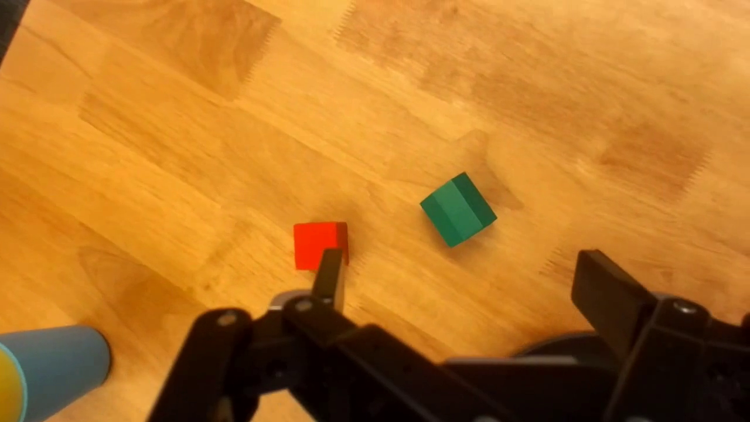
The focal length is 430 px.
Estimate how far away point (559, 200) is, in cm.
30.2
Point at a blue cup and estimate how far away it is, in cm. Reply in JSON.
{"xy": [65, 367], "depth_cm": 32.0}
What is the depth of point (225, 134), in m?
0.351
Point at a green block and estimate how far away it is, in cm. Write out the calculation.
Position in the image: (459, 210)
Edge pixels: (441, 186), (474, 234)
Apparent span = sqrt((474 - 441)^2 + (234 - 186)^2) = 58 px
Physical span: about 3.8 cm
Depth = focal length * physical span / apparent span = 430 * 3.8 / 58 = 28.2 cm
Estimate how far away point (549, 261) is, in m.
0.302
